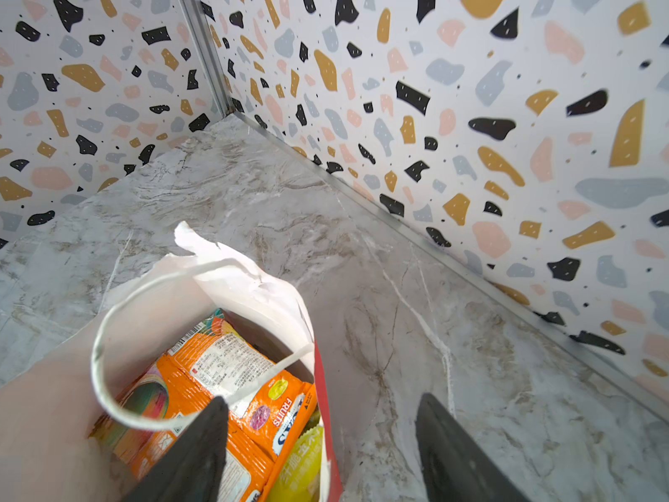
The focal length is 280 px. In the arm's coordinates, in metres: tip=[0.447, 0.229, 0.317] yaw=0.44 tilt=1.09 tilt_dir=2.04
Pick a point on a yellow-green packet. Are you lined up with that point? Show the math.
Yellow-green packet: pixel (301, 469)
Going straight down, the gripper lands at: (328, 432)
Gap right in the picture ≈ -0.023 m
Gap up in the picture ≈ -0.018 m
Picture right, in the arm's axes = (cos(yaw), sin(yaw)) = (cos(0.44), sin(0.44)) = (0.905, 0.426)
Picture up, in the arm's axes = (-sin(yaw), cos(yaw)) = (-0.426, 0.905)
Move = gap right × picture right + gap up × picture up = -0.023 × (0.905, 0.426) + (-0.018) × (-0.426, 0.905) = (-0.013, -0.026) m
Target = tip + move = (0.447, 0.229) + (-0.013, -0.026) = (0.434, 0.203) m
Length of the move = √((-0.013)² + (-0.026)²) = 0.029 m
Lined up (within 0.02 m)? 0.029 ≥ 0.02, so no
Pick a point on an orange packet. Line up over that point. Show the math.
Orange packet: pixel (210, 369)
Going straight down, the gripper lands at: (328, 432)
Gap right in the picture ≈ -0.100 m
Gap up in the picture ≈ 0.047 m
Picture right, in the arm's axes = (cos(yaw), sin(yaw)) = (cos(0.44), sin(0.44)) = (0.905, 0.426)
Picture up, in the arm's axes = (-sin(yaw), cos(yaw)) = (-0.426, 0.905)
Move = gap right × picture right + gap up × picture up = -0.100 × (0.905, 0.426) + 0.047 × (-0.426, 0.905) = (-0.111, 0.000) m
Target = tip + move = (0.447, 0.229) + (-0.111, 0.000) = (0.336, 0.229) m
Length of the move = √((-0.111)² + 0.000²) = 0.111 m
Lined up before the move (within 0.02 m)? 0.111 ≥ 0.02, so no
